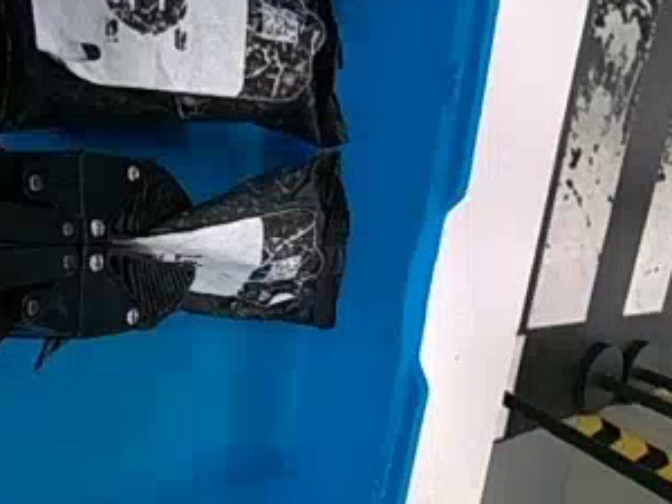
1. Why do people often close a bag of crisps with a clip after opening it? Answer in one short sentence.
It keeps air and moisture out so the crisps stay crunchy.
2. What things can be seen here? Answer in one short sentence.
There are shiny packets with pale labels, a blue surface with a white edge, a black gripper, and some dark bars near the floor.
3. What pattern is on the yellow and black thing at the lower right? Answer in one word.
Striped
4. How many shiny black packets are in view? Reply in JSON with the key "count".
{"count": 2}
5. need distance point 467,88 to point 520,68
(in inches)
5.9 inches or so.
